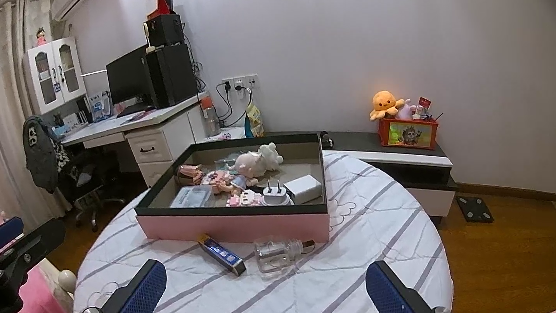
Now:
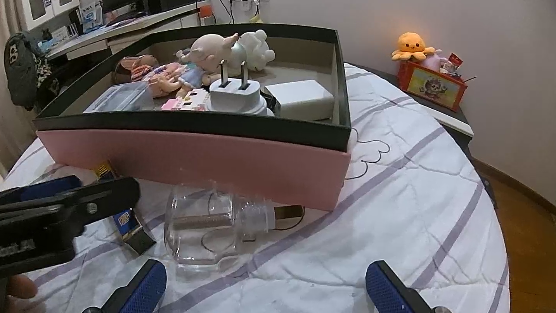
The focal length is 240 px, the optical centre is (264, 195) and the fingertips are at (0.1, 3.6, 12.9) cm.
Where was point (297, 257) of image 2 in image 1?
[315, 262]
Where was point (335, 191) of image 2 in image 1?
[328, 232]
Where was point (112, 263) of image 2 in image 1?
[224, 282]
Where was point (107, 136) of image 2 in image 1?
[202, 220]
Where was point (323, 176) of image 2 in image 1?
[320, 225]
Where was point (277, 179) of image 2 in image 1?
[300, 230]
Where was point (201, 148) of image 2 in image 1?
[264, 221]
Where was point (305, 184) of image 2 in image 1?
[313, 231]
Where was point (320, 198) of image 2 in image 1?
[321, 236]
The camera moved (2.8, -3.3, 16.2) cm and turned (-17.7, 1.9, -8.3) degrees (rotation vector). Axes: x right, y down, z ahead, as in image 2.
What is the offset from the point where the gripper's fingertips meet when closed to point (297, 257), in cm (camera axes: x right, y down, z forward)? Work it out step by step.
In image 1: (315, 262)
Lens distortion: small
With the camera's turn undone = (315, 262) rotated by (17.7, -1.9, 8.3) degrees = (300, 192)
Parallax in y = 192 - 257 = -65 px
Pixels from centre = 192 - 195 = -3 px
Depth = (focal length * move down - pixels from centre * move ahead) / parallax = (240 * (-3.3) - (-3) * 16.2) / (-65) = (-792 - (-48.6)) / (-65) = -743.4 / (-65) = 11.4 cm
Right of the camera = (x - centre x) * depth / focal length = (297 - 264) * 11.4 / 240 = 1.6 cm
Down from the camera = (y - centre y) * depth / focal length = (257 - 195) * 11.4 / 240 = 2.9 cm
Offset = (right, down, depth) - fingertips = (1.6, 2.9, 11.4) - (0.1, 3.6, 12.9) = (1.5, -0.7, -1.5) cm
Would closing now pinch that exact spot? yes
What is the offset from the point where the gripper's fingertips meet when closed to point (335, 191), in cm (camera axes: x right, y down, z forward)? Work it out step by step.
In image 1: (328, 232)
Lens distortion: small
With the camera's turn undone = (328, 232) rotated by (17.7, -1.9, 8.3) degrees = (319, 166)
Parallax in y = 166 - 191 = -25 px
Pixels from centre = 166 - 195 = -29 px
Depth = (focal length * move down - pixels from centre * move ahead) / parallax = (240 * (-3.3) - (-29) * 16.2) / (-25) = (-792 - (-469.8)) / (-25) = -322.2 / (-25) = 12.9 cm
Right of the camera = (x - centre x) * depth / focal length = (335 - 264) * 12.9 / 240 = 3.8 cm
Down from the camera = (y - centre y) * depth / focal length = (191 - 195) * 12.9 / 240 = -0.2 cm
Offset = (right, down, depth) - fingertips = (3.8, -0.2, 12.9) - (0.1, 3.6, 12.9) = (3.7, -3.8, 0.0) cm
Would closing now pinch that exact spot? no
